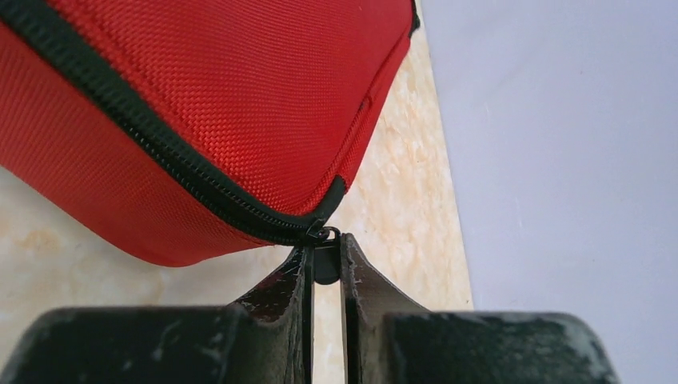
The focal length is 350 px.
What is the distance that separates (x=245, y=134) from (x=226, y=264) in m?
0.143

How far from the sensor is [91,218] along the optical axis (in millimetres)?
138

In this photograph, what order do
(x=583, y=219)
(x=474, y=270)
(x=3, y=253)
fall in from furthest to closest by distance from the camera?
(x=474, y=270) → (x=583, y=219) → (x=3, y=253)

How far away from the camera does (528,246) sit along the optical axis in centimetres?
48.1

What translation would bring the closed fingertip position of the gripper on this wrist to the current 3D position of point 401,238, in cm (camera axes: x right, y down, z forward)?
(7.6, 3.1, 25.1)

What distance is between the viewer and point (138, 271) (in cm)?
18.7

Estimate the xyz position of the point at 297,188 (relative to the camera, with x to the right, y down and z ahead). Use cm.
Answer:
(-1.5, -0.2, 12.2)

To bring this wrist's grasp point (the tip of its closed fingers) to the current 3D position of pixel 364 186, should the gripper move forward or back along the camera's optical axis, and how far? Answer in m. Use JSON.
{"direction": "forward", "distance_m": 0.209}

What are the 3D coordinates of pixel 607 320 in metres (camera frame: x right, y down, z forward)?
(0.340, 0.160, 0.434)

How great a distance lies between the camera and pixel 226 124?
10.3 centimetres

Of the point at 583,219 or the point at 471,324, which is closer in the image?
the point at 471,324

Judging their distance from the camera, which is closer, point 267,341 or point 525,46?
point 267,341

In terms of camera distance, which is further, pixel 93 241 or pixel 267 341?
pixel 93 241

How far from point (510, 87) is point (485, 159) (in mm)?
103

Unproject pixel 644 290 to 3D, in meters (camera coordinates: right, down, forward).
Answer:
(0.363, 0.114, 0.407)

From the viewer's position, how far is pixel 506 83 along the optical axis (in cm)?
47.2

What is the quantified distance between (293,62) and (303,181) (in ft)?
0.147

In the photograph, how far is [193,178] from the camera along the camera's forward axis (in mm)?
98

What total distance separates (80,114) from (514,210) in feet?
1.670

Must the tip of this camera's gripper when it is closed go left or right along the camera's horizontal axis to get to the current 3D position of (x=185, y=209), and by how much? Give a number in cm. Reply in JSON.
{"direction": "left", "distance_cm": 4.5}

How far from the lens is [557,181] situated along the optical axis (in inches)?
17.66

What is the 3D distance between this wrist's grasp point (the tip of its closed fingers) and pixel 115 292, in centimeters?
12.0

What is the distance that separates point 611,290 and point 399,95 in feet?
1.182

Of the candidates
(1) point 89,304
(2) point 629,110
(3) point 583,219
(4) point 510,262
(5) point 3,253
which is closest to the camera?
(5) point 3,253

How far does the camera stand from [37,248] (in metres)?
0.157

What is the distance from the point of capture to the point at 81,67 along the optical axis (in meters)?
0.080

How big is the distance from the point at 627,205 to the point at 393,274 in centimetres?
29.3
